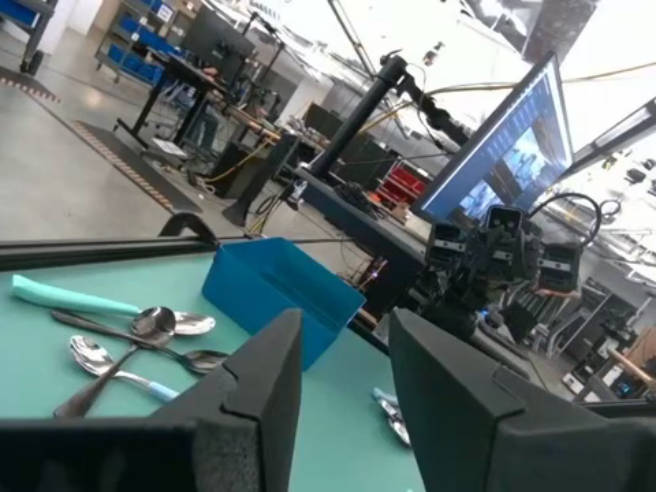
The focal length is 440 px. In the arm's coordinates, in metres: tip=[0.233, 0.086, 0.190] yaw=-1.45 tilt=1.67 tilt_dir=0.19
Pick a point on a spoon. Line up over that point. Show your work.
Spoon: at (198, 361)
Going straight down, the gripper lands: below the image
Gap right in the image ≈ -0.013 m
Gap up in the image ≈ 0.287 m
Image right, in the arm's axes = (cos(yaw), sin(yaw)) = (cos(-1.45), sin(-1.45)) = (0.121, -0.993)
Image up, in the arm's axes = (-sin(yaw), cos(yaw)) = (0.993, 0.121)
Move = gap right × image right + gap up × image up = -0.013 × (0.121, -0.993) + 0.287 × (0.993, 0.121) = (0.283, 0.048) m
Goal = tip + move = (0.233, 0.086) + (0.283, 0.048) = (0.516, 0.134) m
Distance to move = √(0.283² + 0.048²) = 0.287 m
Lined up before moving (within 0.02 m)? 0.287 ≥ 0.02, so no
